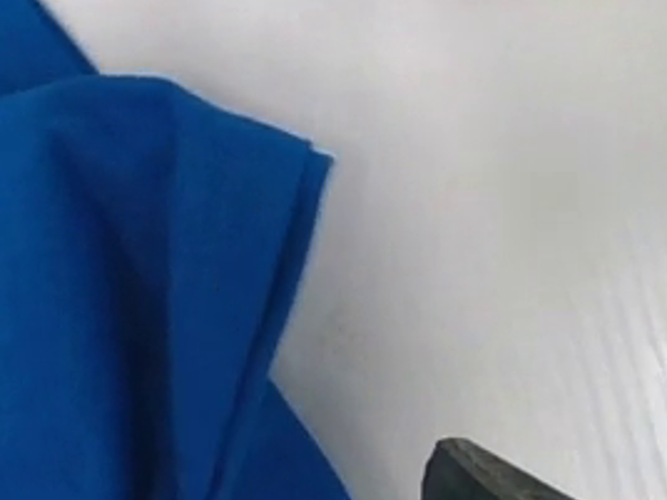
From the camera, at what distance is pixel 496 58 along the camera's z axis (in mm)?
266

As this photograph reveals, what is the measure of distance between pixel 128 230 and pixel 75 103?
3.4 centimetres

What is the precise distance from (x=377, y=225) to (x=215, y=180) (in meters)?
0.044

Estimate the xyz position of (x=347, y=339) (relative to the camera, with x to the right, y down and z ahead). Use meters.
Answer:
(0.002, 0.022, 0.262)

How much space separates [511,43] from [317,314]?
7.7 centimetres

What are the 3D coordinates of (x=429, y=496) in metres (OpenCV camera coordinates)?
(0.012, 0.033, 0.148)

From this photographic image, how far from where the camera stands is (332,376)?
0.261m

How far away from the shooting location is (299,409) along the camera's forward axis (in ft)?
0.857

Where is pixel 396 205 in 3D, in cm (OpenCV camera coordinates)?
(1.4, -1.0, 26.5)

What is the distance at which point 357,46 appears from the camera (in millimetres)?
270

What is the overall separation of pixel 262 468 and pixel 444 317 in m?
0.057

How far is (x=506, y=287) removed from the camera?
0.260 m

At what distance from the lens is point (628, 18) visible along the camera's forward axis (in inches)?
10.42

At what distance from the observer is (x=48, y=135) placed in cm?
25.8

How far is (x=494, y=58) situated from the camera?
0.266m

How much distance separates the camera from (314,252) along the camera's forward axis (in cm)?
26.4
